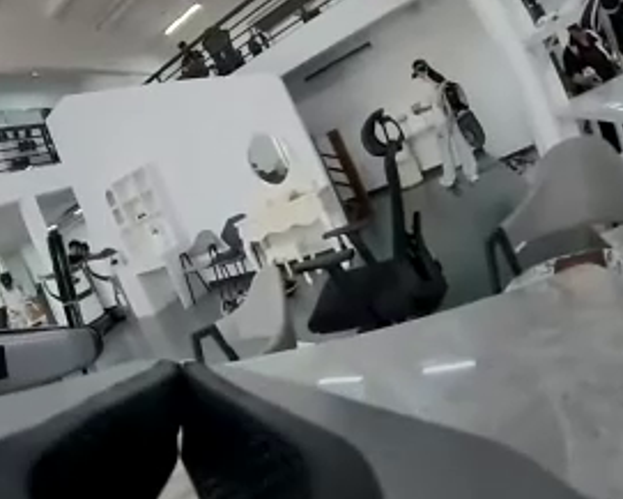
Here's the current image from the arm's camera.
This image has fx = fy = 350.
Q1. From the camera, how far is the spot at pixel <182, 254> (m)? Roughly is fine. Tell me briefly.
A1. Measured from the camera, the spot at pixel <182, 254> is 4.38m away.

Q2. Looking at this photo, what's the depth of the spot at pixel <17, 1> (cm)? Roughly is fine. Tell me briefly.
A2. The estimated depth of the spot at pixel <17, 1> from the camera is 395cm.

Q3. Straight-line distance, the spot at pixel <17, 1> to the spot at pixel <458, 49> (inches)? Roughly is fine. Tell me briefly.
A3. Straight-line distance, the spot at pixel <17, 1> to the spot at pixel <458, 49>: 320in.

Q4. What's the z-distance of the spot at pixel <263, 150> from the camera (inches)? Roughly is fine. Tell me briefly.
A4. Seen from the camera, the spot at pixel <263, 150> lies at a depth of 149in.

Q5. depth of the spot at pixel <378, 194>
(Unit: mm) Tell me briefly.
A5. The z-distance from the camera to the spot at pixel <378, 194> is 5939mm.

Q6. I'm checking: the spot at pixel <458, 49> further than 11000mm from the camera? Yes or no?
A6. No

